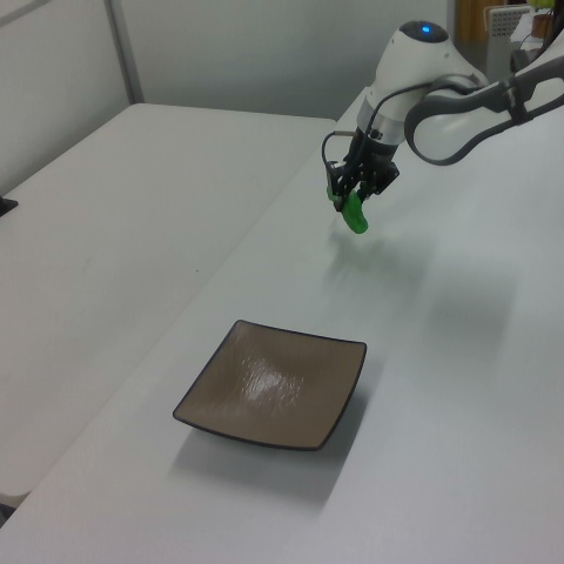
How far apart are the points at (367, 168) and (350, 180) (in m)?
0.039
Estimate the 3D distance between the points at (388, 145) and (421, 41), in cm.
18.8
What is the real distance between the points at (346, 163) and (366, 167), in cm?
3.6
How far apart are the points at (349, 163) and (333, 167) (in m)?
0.028
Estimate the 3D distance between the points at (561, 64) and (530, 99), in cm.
5.6
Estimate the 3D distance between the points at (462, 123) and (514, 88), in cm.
8.1
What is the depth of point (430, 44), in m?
1.013
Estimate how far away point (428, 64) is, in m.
1.030
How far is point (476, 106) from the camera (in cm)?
95.8
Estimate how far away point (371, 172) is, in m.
1.216
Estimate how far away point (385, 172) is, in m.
1.245
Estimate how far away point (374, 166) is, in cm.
117.4
